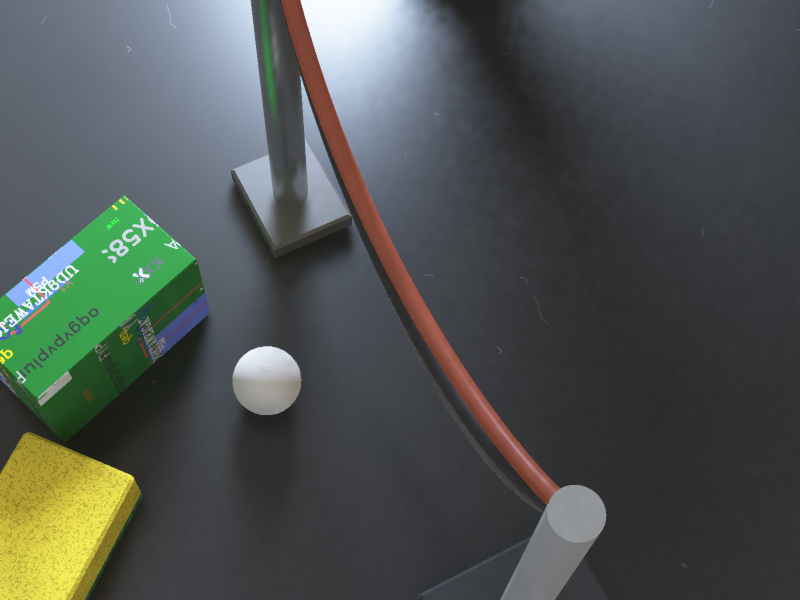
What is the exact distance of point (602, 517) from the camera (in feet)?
1.79

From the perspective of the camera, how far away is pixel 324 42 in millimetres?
918

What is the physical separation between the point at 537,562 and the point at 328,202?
334mm

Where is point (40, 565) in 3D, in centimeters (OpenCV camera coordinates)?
(-20.5, 15.1, 71.0)

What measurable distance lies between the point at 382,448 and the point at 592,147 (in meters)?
0.27

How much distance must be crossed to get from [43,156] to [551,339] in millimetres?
373

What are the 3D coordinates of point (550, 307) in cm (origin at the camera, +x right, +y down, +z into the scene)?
(10.0, 0.5, 83.1)

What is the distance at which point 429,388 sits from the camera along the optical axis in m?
0.80

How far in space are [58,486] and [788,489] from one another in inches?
17.59

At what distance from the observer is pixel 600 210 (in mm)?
864

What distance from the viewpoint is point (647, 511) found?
77.3 cm

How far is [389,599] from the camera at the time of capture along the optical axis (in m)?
0.74

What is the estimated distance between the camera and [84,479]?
733 millimetres

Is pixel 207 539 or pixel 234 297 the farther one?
pixel 234 297

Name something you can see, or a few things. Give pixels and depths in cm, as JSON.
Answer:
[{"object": "box", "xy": [97, 317], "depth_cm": 73.3}]

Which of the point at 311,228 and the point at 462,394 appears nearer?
the point at 462,394

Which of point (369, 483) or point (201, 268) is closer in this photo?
point (369, 483)

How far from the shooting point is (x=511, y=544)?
29.96 inches
